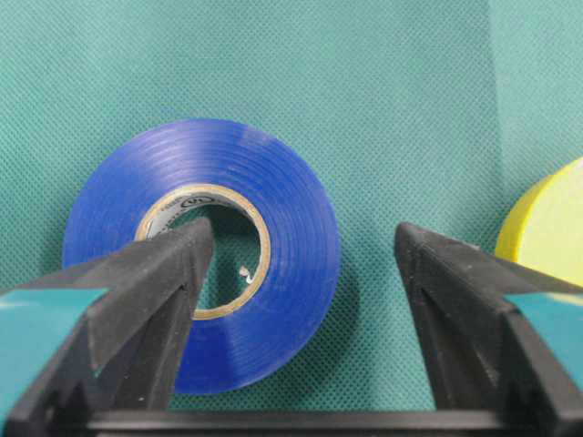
Query: Please report the distance between the lens and the blue tape roll seen at <291, 272>.
Result: approximately 15.2 centimeters
Query: Please report the distance between the lens and the spot at pixel <328, 280>.
Result: approximately 15.1 centimeters
Query: Please report the distance between the lens and the spot at pixel <197, 294>.
Result: approximately 15.3 centimeters
Query: Please report the distance between the lens and the spot at pixel <27, 223>.
Result: approximately 17.3 centimeters
Query: Please report the distance between the lens and the spot at pixel <86, 210>.
Result: approximately 15.3 centimeters
Query: Please report the distance between the lens and the spot at pixel <393, 260>.
Result: approximately 17.1 centimeters
